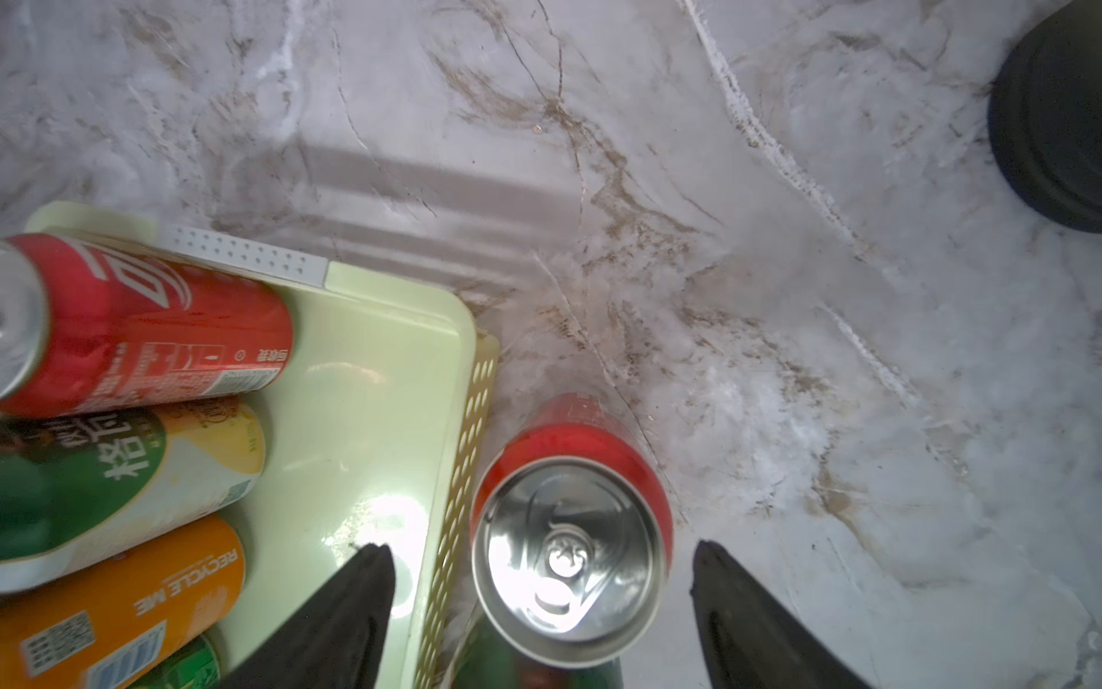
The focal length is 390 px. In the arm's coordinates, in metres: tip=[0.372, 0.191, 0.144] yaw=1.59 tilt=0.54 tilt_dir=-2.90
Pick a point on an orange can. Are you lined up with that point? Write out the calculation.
Orange can: at (93, 627)
Spot straight below the gripper: (550, 544)
Gap right in the image ≈ -0.197 m
Gap up in the image ≈ -0.058 m
Image right, in the arm's axes = (cos(yaw), sin(yaw)) = (cos(1.59), sin(1.59)) = (-0.019, 1.000)
Image up, in the arm's axes = (-sin(yaw), cos(yaw)) = (-1.000, -0.019)
Move = gap right × image right + gap up × image up = -0.197 × (-0.019, 1.000) + (-0.058) × (-1.000, -0.019) = (0.062, -0.196) m
Target = tip + move = (0.372, 0.191) + (0.062, -0.196) = (0.434, -0.005) m
Length of the move = √(0.062² + (-0.196)²) = 0.206 m
Lined up (within 0.02 m)? 0.206 ≥ 0.02, so no
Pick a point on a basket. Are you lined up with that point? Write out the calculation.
Basket: at (373, 410)
Spot straight below the gripper: (550, 544)
Gap right in the image ≈ -0.121 m
Gap up in the image ≈ 0.021 m
Image right, in the arm's axes = (cos(yaw), sin(yaw)) = (cos(1.59), sin(1.59)) = (-0.019, 1.000)
Image up, in the arm's axes = (-sin(yaw), cos(yaw)) = (-1.000, -0.019)
Move = gap right × image right + gap up × image up = -0.121 × (-0.019, 1.000) + 0.021 × (-1.000, -0.019) = (-0.019, -0.121) m
Target = tip + move = (0.372, 0.191) + (-0.019, -0.121) = (0.353, 0.070) m
Length of the move = √((-0.019)² + (-0.121)²) = 0.122 m
Lined up (within 0.02 m)? 0.122 ≥ 0.02, so no
